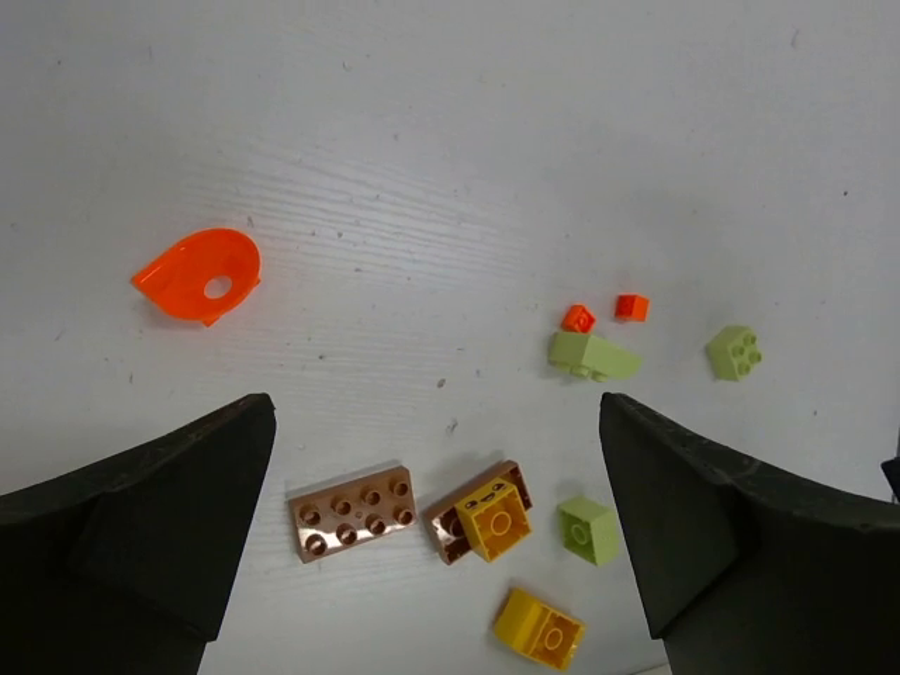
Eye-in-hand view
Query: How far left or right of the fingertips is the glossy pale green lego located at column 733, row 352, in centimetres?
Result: right: 21.9 centimetres
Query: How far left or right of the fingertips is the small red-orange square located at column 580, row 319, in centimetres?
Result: right: 8.7 centimetres
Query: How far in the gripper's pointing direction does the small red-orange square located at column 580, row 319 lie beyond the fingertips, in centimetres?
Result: 15.2 centimetres
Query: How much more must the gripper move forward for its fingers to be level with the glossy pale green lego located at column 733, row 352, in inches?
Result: 6.9 inches
